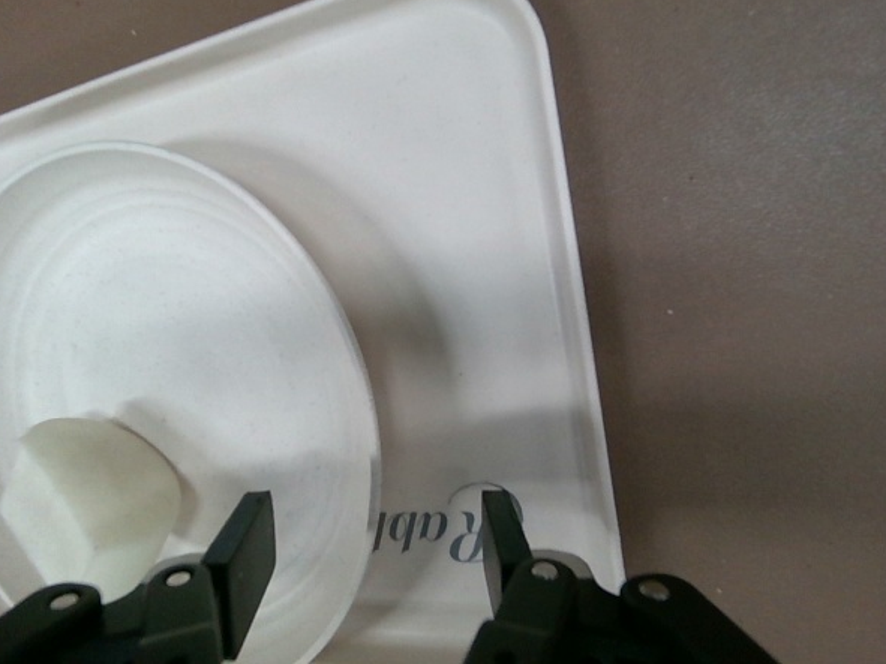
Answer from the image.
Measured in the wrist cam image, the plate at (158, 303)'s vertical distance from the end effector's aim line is 2 in up.
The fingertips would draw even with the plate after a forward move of 3 in.
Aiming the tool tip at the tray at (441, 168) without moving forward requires 1 in to the right and 4 in up.
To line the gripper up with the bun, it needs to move 4 in to the left.
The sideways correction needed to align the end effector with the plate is 3 in to the left.
